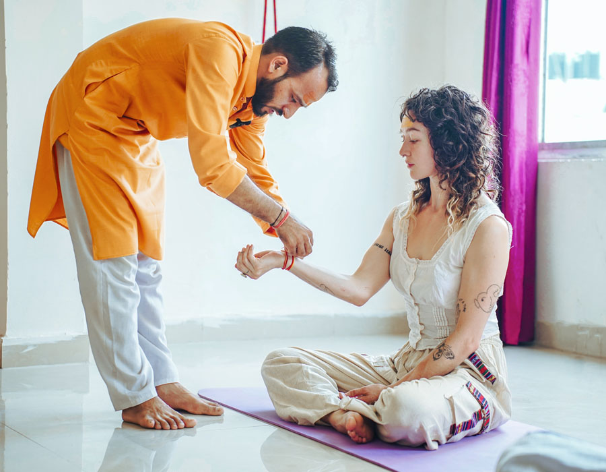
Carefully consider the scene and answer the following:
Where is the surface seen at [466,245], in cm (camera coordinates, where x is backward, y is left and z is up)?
(-222, -49, -3)

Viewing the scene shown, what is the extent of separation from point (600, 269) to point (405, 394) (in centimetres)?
218

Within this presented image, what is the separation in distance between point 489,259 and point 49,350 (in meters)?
2.18

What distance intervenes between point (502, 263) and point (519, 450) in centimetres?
138

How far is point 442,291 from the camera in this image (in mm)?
2229

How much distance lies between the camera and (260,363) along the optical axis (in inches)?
137

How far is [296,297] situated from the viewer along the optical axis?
4375 mm

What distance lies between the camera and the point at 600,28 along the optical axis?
13.1 ft

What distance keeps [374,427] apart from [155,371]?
777mm

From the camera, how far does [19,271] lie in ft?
11.0

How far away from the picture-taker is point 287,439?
2.18 m

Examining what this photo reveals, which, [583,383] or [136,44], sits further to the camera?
[583,383]

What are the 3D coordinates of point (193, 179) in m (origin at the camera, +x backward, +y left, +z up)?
(-4.05, 0.60, 0.31)

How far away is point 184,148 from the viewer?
13.1 feet

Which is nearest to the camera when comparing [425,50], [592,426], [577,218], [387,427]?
[387,427]

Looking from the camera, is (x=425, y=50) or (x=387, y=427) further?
(x=425, y=50)

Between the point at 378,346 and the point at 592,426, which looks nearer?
the point at 592,426

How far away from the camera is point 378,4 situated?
180 inches

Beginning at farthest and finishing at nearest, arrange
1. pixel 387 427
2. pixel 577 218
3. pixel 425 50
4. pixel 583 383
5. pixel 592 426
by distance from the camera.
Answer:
pixel 425 50
pixel 577 218
pixel 583 383
pixel 592 426
pixel 387 427

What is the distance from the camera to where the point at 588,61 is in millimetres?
4055

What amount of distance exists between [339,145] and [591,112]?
1.43 m

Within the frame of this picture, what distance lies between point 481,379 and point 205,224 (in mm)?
2237

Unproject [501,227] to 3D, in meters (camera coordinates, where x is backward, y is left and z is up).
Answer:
(-2.20, -0.59, 0.02)
